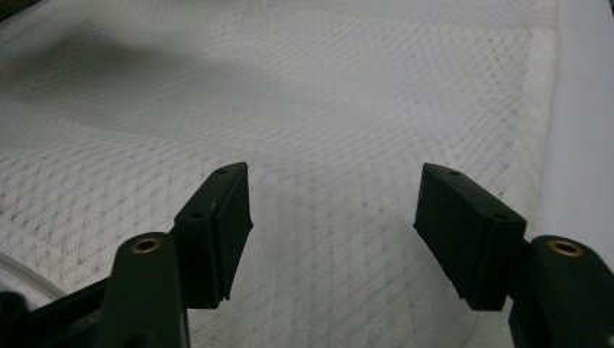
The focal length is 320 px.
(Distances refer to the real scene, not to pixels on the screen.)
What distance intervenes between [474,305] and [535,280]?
18 mm

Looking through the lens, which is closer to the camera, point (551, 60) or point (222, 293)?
point (222, 293)

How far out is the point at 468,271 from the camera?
0.251ft

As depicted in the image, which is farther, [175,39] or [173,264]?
[175,39]

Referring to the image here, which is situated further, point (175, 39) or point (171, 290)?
point (175, 39)

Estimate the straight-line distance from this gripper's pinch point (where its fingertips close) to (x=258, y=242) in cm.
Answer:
3.5

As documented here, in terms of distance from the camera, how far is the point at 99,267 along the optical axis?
117mm

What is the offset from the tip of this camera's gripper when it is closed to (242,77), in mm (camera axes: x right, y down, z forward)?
(-50, -68, 89)

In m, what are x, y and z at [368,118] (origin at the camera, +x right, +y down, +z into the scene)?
(0.034, -0.031, 0.174)

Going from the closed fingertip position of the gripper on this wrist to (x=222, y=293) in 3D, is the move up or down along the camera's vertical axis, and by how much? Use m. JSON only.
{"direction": "down", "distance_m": 0.022}

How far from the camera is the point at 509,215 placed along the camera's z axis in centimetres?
7.1

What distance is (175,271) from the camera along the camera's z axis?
59mm

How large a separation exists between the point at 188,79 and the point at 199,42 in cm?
3.7

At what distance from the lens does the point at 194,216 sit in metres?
0.072

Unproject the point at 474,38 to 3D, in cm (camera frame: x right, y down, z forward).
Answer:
(10.6, -8.6, 19.8)

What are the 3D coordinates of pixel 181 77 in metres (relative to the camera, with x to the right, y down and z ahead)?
(-0.082, -0.063, 0.206)

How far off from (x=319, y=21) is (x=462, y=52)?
0.328 feet

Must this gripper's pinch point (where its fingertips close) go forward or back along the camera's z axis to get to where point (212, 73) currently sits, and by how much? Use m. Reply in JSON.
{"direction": "forward", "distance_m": 0.093}

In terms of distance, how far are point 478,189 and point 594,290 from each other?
0.107ft

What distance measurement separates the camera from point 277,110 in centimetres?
18.4

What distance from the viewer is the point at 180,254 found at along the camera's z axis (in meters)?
0.071

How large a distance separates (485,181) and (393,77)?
86 mm

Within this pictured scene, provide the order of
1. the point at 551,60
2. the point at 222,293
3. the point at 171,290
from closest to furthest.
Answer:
the point at 171,290, the point at 222,293, the point at 551,60

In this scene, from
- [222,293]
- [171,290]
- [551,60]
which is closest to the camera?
[171,290]

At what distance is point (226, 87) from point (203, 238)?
14.7cm

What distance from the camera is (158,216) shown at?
132 millimetres

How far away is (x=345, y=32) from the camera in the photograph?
0.710ft
